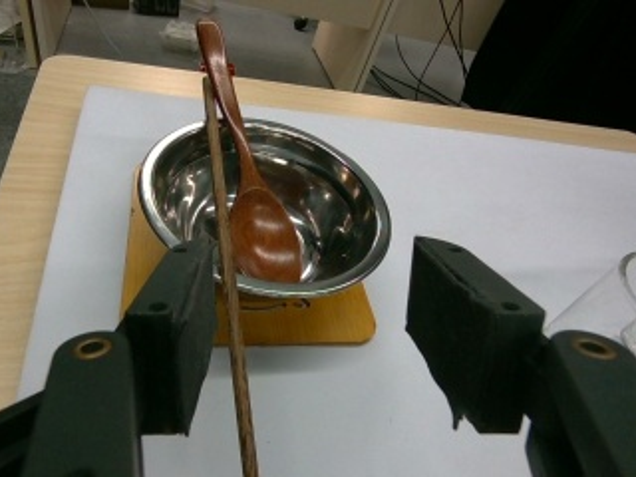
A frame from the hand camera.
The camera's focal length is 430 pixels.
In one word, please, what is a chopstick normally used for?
Eating
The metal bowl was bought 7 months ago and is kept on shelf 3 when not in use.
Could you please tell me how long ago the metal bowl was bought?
7 months ago
How far is it from the spot at x=390, y=283 over to the steel bowl at x=360, y=213 (millimetres)?
About 56 mm.
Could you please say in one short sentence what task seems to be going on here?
The gripper seems to be arranging or picking up utensils at a metal bowl.
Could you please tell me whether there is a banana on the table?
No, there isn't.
